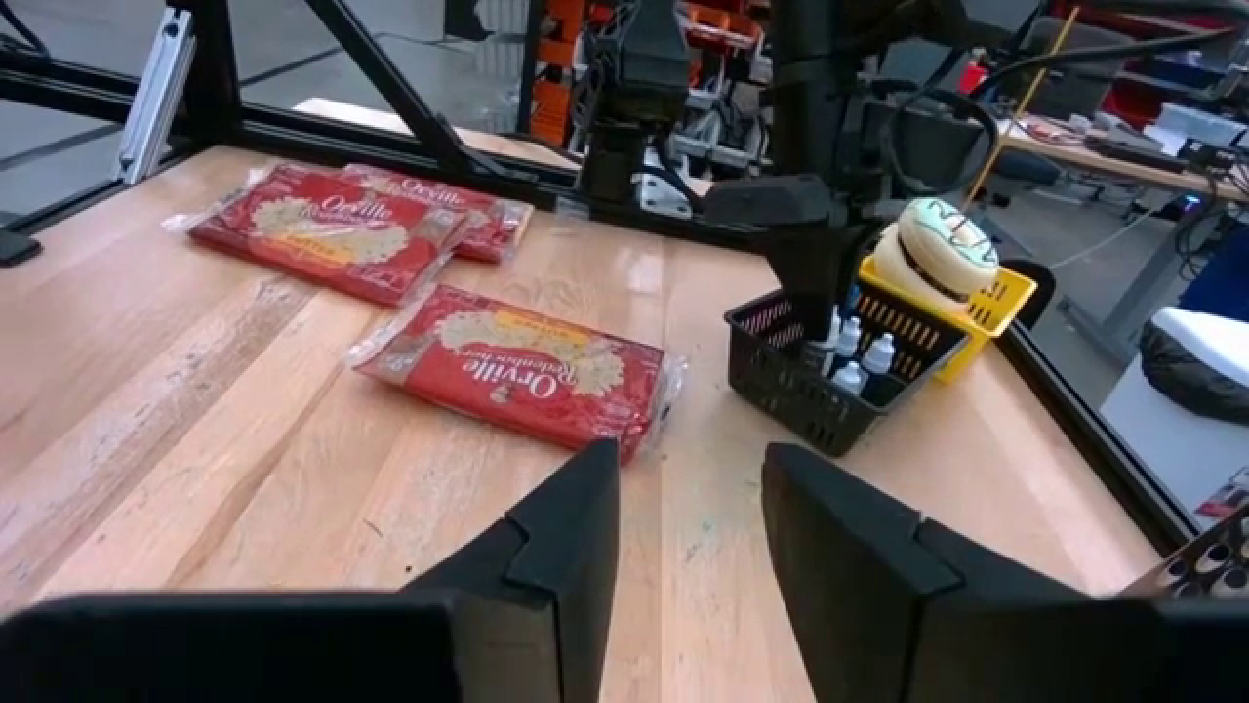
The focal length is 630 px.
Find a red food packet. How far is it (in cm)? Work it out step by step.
Location: (553, 379)
Opposite edges: (381, 328), (666, 413)
Apparent size = sqrt((666 - 381)^2 + (413 - 328)^2) = 297 px
Real size ≈ 18.1 cm
Distance from the camera = focal length * real size / apparent size = 630 * 18.1 / 297 = 38.4 cm
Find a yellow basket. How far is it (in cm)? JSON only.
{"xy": [1000, 301], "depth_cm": 47.3}
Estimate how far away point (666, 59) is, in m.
0.521
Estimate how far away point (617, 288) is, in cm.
49.9
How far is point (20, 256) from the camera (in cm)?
37.8
